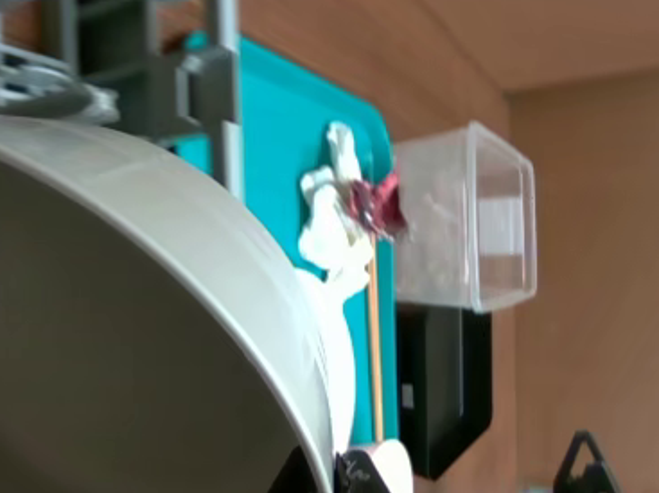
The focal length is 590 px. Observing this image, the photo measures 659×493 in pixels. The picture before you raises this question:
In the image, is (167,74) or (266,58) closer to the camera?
(167,74)

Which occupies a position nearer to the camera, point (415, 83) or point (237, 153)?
point (237, 153)

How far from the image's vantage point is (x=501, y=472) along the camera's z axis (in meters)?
1.018

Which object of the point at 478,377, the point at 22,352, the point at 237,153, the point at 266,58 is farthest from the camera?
the point at 478,377

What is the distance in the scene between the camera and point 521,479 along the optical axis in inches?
44.98

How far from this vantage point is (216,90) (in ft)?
0.775

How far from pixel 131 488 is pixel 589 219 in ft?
3.501

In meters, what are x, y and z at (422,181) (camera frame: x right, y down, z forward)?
(0.092, -0.063, 0.577)

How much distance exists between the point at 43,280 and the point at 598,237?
1079 mm

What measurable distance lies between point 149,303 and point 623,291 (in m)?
1.073

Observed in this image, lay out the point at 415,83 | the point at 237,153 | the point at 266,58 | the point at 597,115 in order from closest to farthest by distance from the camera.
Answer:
the point at 237,153 → the point at 266,58 → the point at 415,83 → the point at 597,115

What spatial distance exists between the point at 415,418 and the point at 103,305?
511mm

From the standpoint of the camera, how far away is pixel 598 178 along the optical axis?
3.460 feet

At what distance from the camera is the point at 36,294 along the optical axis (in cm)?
13.4

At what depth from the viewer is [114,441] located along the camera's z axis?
142mm

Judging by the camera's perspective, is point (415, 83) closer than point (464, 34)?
Yes

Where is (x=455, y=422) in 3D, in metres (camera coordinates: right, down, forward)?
(0.170, 0.238, 0.781)

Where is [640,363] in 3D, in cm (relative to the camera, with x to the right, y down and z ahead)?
(55.7, 20.9, 103.3)

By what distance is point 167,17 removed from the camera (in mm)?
343

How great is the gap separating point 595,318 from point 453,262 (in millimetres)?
643

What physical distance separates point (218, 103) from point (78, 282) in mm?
122

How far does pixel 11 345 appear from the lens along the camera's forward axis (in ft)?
0.447

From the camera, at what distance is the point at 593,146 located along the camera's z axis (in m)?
1.060
